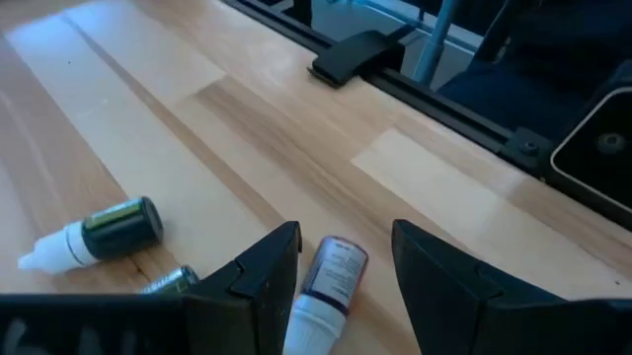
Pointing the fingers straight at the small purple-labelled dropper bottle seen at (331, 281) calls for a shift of 0.6 cm to the left and 1.1 cm down.
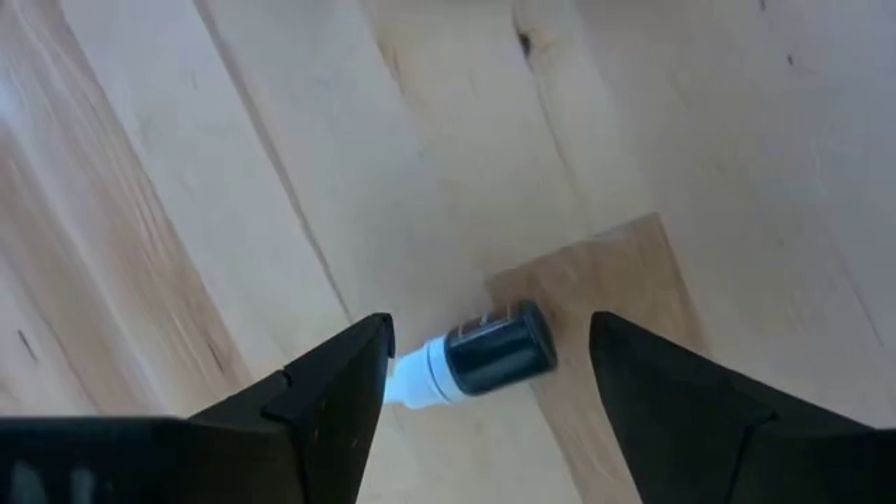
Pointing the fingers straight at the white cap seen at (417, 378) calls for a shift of 1.9 cm to the left and 1.9 cm down.
